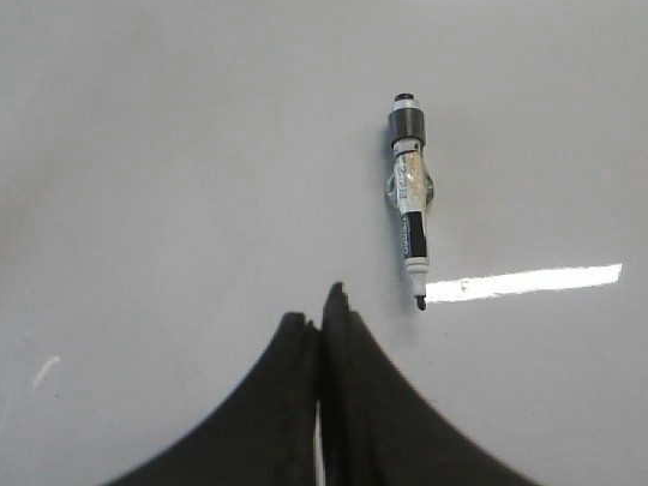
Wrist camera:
Let me know the depth of the black-and-white marker located at (411, 201). Tell me briefly. -> Roughly 13.9 in from the viewpoint.
Is the camera more than 30 in away from the board located at (179, 173)? -> no
Please report the distance between the lens and point (184, 312). Tell me briefly. -> Point (184, 312) sits about 15.1 in away.
